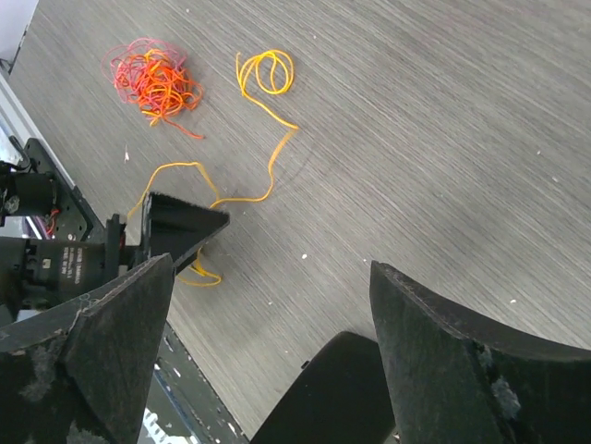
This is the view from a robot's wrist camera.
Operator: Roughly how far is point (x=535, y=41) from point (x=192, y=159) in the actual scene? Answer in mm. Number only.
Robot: 331
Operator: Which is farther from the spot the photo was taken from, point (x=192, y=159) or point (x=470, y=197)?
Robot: point (x=192, y=159)
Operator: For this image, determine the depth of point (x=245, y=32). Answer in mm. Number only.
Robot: 406
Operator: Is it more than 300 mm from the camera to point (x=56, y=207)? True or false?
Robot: true
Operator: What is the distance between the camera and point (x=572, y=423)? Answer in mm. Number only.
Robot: 54
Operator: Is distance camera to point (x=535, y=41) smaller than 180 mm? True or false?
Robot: false
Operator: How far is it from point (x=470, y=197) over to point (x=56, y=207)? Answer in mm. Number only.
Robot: 540
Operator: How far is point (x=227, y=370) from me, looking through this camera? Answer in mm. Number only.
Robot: 430
